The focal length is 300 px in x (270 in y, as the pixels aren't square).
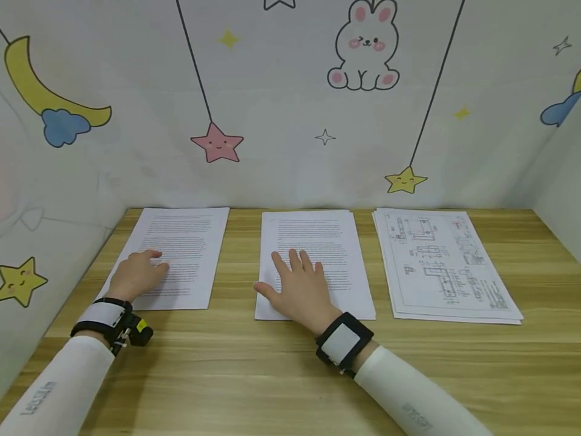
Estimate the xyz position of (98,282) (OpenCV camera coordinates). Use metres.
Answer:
(-0.377, 0.141, 0.582)

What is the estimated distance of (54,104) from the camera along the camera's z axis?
1.792 ft

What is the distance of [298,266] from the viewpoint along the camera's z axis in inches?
20.20

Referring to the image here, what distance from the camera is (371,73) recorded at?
1.622 ft

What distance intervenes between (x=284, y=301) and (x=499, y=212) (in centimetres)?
62.0

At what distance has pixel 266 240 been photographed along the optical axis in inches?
26.00

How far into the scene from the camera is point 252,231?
68.4cm

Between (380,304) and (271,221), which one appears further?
(271,221)

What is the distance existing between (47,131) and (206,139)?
0.279 metres

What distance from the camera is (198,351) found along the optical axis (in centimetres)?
47.8

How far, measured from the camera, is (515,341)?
48.6 centimetres

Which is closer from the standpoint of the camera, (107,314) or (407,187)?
(107,314)

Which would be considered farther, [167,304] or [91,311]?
[167,304]

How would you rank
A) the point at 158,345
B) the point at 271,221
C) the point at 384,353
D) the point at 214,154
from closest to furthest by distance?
1. the point at 384,353
2. the point at 158,345
3. the point at 214,154
4. the point at 271,221

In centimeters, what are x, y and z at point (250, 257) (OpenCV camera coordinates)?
(-8.6, 9.2, 62.7)

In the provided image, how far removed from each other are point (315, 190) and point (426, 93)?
320 mm

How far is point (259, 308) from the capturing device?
0.525 metres

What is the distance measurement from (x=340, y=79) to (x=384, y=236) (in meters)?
0.367

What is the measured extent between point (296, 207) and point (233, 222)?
172mm

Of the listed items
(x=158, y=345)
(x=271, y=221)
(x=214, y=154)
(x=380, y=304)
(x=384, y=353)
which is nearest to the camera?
(x=384, y=353)

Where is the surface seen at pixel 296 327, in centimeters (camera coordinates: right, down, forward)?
(1.1, 20.8, 51.0)

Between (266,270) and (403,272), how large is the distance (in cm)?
27.3

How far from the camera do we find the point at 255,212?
742 millimetres
